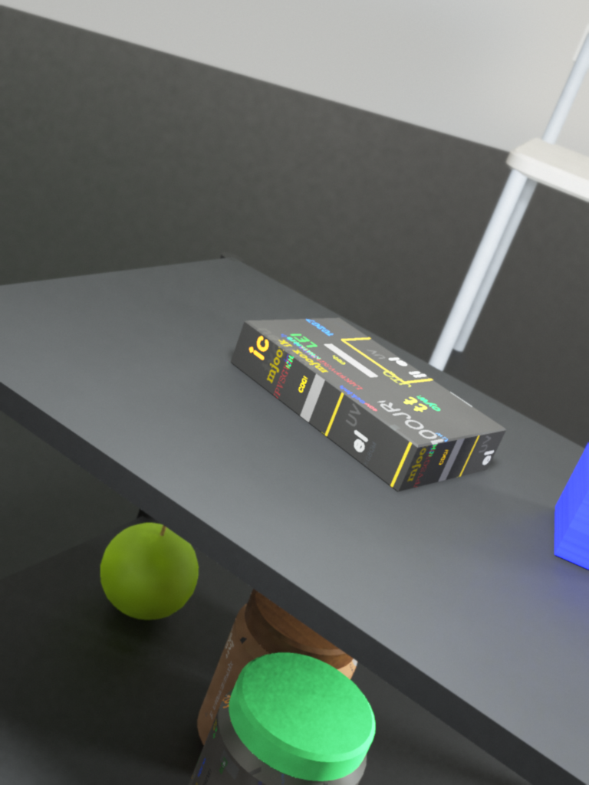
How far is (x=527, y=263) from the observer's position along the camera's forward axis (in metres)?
3.148

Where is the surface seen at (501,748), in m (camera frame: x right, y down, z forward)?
(0.066, 0.114, 0.318)

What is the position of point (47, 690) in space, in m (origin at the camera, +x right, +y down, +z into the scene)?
(-0.139, 0.167, 0.555)

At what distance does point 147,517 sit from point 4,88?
2463 millimetres

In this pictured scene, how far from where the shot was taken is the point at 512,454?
521mm

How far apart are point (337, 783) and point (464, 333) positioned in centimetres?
173.0

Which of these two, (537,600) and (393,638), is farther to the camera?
(537,600)

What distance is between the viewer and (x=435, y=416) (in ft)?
1.523

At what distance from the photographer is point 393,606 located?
0.356 metres

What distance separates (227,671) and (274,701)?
114 millimetres

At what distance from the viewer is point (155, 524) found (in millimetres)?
635

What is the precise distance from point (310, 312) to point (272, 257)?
1.661 metres

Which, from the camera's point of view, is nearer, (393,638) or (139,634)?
(393,638)

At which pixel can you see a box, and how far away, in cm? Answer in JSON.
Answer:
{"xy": [367, 400], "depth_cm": 45.4}

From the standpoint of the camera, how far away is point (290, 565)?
35.8 centimetres

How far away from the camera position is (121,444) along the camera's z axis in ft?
1.294

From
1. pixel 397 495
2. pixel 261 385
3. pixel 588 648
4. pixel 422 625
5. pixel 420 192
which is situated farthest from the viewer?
pixel 420 192

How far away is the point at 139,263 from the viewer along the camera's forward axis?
1.923 m
